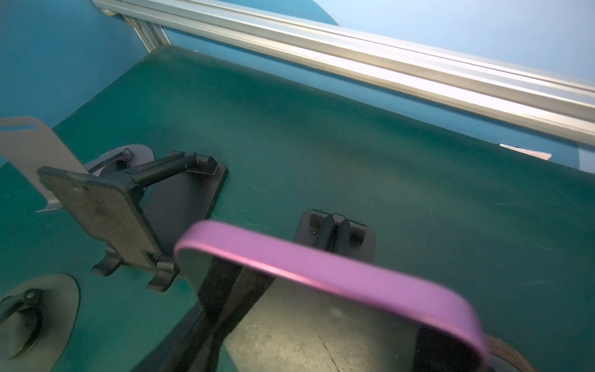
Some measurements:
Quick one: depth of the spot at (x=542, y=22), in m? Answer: Approximately 0.170 meters.
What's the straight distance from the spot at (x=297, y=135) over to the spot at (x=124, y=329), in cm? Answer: approx 23.7 centimeters
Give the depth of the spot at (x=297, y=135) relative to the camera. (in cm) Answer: Roughly 26.5 centimeters.
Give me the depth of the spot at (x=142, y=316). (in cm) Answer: 17.7 centimeters, roughly.
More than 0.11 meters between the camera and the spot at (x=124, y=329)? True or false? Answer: True
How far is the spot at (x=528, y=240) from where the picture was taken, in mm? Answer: Its depth is about 191 millimeters.
